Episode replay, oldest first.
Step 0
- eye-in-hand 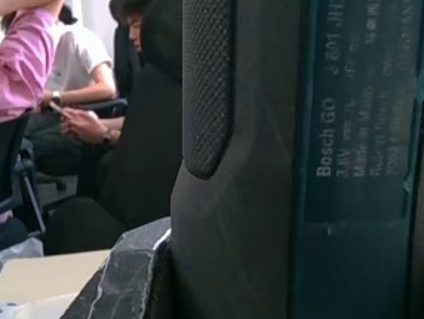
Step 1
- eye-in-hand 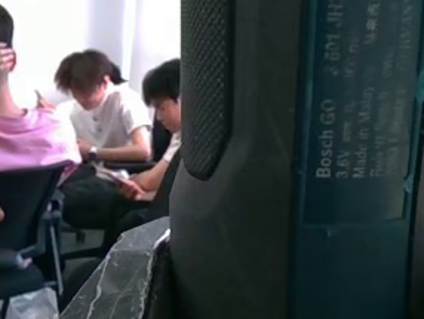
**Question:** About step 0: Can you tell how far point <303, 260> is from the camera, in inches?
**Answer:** 2.5 in

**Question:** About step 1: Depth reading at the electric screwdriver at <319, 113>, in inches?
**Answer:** 2.4 in

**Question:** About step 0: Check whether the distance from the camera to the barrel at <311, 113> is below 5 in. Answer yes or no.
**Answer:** Yes

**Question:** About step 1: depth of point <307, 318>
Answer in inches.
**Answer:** 2.7 in

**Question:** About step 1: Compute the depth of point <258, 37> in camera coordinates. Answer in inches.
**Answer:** 2.4 in

